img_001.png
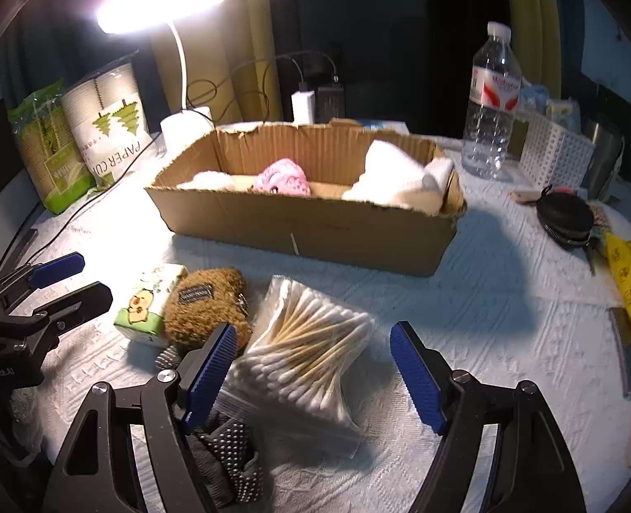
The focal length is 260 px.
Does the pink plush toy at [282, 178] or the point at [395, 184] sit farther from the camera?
The pink plush toy at [282, 178].
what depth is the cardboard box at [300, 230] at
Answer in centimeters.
About 18 cm.
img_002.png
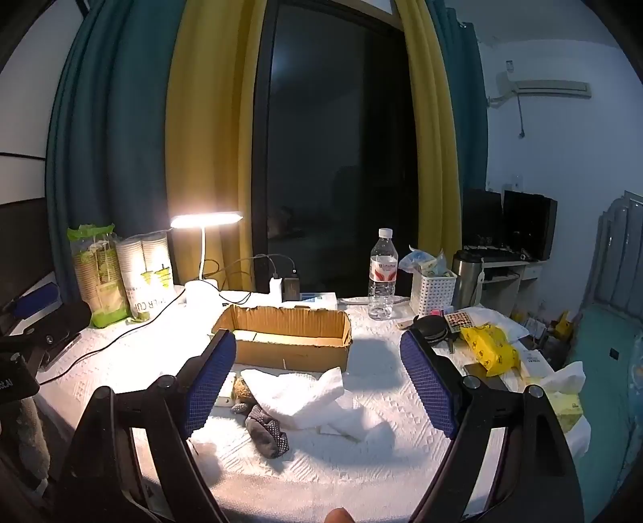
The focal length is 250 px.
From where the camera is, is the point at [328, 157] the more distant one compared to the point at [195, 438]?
Yes.
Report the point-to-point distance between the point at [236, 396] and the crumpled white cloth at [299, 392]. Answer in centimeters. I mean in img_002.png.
About 11 cm.
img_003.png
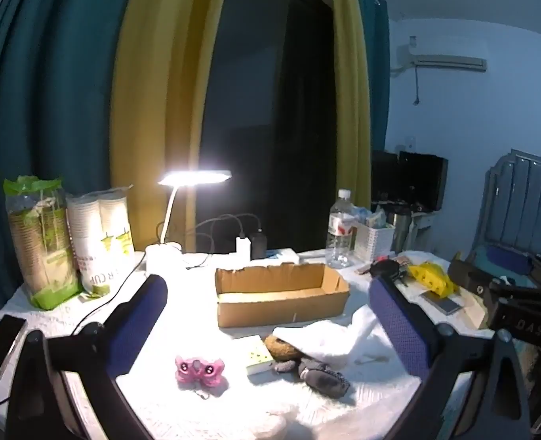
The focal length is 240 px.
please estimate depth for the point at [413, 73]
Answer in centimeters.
About 179 cm.
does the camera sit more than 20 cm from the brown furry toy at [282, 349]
Yes.
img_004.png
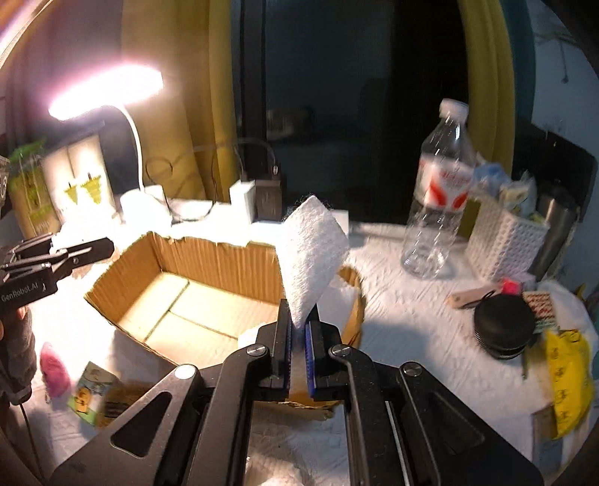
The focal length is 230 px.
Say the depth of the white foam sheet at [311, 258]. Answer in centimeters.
About 11 cm.
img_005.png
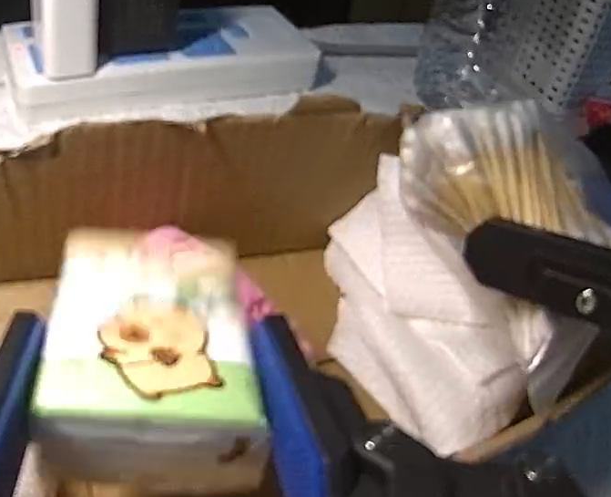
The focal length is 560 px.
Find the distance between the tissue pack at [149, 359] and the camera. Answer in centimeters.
About 10 cm.
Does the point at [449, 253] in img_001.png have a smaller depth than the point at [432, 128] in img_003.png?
Yes.
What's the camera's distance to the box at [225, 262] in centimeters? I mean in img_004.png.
About 24 cm.
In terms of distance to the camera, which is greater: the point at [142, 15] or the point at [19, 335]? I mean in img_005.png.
The point at [142, 15].
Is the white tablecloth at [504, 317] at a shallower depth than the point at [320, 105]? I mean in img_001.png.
Yes.
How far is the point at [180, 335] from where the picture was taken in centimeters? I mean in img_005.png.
About 11 cm.
